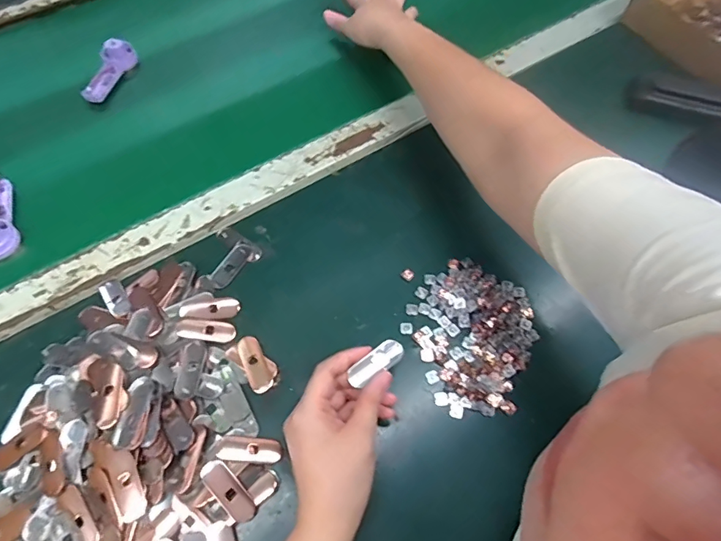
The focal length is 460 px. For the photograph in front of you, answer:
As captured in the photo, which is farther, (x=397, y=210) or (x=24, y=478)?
(x=397, y=210)

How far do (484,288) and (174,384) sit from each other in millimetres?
284

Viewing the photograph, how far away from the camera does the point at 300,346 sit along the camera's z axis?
0.410 metres

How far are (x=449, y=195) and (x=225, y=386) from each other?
0.938ft

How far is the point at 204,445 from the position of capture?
363 millimetres

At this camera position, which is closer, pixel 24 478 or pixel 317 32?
pixel 24 478

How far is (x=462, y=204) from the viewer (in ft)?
1.561

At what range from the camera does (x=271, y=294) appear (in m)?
0.430

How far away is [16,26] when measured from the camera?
60.1 centimetres

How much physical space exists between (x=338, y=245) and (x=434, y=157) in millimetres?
143

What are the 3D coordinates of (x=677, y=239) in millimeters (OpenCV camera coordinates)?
(166, -17, 245)

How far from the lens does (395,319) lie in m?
0.421

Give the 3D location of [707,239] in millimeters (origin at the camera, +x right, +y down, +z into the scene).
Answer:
(176, -16, 238)

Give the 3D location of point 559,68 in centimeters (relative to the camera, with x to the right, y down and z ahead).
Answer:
(26.4, -26.8, 61.4)

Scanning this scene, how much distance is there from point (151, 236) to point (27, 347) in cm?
14.3

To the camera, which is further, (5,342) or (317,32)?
(317,32)

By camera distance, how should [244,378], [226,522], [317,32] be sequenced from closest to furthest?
[226,522] → [244,378] → [317,32]

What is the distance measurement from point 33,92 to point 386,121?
0.480m

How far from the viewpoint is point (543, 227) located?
1.051ft

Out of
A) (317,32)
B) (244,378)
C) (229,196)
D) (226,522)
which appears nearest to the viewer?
(226,522)

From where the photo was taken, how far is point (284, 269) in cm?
44.3

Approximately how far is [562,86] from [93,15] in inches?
25.90

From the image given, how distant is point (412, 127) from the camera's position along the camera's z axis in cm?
49.8
